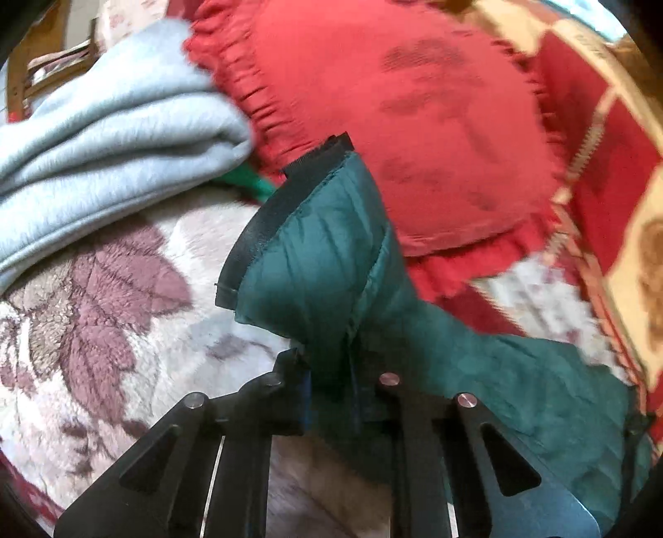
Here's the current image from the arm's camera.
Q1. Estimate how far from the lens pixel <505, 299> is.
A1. 24.0 centimeters

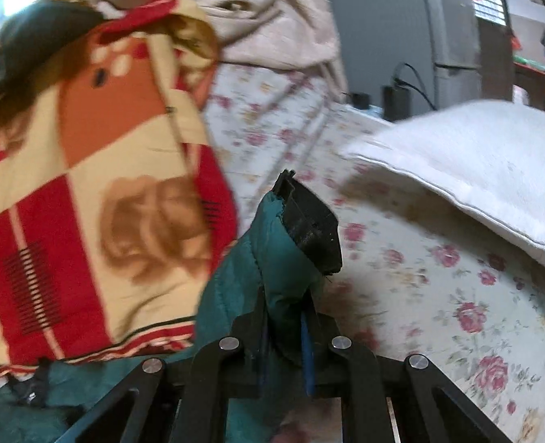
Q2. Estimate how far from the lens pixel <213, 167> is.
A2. 33.8 centimeters

